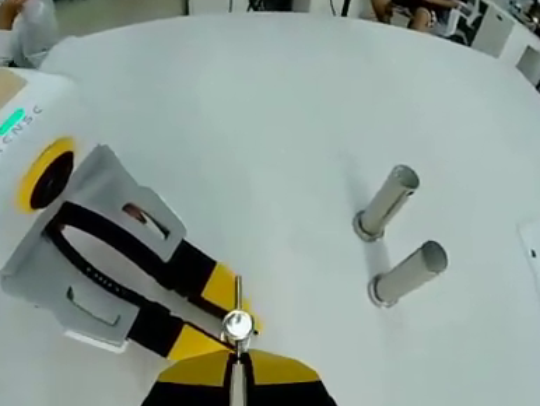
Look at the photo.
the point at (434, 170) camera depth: 27.1 cm
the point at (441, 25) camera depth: 161.0 cm
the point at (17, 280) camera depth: 8.6 cm
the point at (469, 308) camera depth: 19.6 cm
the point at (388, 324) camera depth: 18.4 cm
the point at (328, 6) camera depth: 169.2 cm
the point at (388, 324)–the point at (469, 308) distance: 8.7 cm
